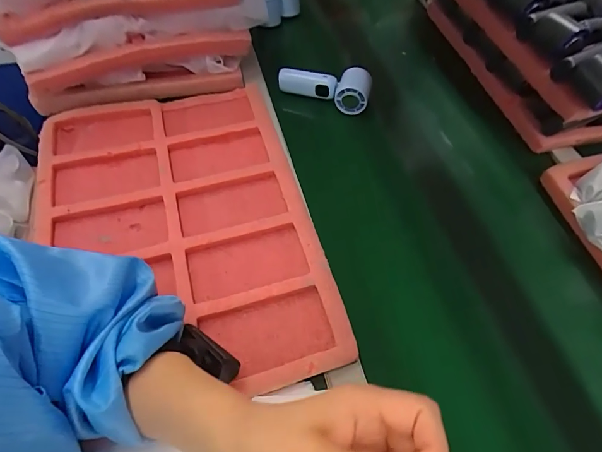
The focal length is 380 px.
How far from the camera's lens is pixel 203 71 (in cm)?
61.8

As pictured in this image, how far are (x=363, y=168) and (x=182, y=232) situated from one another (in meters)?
0.373

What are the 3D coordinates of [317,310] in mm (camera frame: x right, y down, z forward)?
(18, 96, 430)

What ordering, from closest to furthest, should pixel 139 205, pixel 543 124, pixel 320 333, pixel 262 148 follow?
pixel 320 333, pixel 139 205, pixel 262 148, pixel 543 124

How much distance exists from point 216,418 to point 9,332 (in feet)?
0.459

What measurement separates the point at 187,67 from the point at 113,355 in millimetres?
485

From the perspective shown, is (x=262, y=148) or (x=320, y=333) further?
(x=262, y=148)

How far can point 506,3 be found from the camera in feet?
2.054

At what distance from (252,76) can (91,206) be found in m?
0.328

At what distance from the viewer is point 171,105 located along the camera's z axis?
606 millimetres

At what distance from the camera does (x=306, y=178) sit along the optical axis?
0.725 metres

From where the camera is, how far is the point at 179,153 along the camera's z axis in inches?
21.46

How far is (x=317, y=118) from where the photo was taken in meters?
0.681

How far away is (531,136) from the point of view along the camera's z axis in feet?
1.998

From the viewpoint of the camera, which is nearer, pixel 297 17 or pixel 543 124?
pixel 543 124

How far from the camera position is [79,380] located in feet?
0.860

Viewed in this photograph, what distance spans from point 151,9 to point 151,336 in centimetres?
44.7

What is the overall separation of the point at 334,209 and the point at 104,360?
1.733ft

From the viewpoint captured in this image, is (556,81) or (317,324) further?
(556,81)

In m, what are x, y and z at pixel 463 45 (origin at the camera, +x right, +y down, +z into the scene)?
(0.329, -0.365, 0.764)

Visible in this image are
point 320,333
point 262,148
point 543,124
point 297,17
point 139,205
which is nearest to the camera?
point 320,333

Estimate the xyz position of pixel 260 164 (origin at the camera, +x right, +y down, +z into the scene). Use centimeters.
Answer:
(-5.8, -8.7, 53.4)

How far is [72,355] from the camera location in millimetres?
275
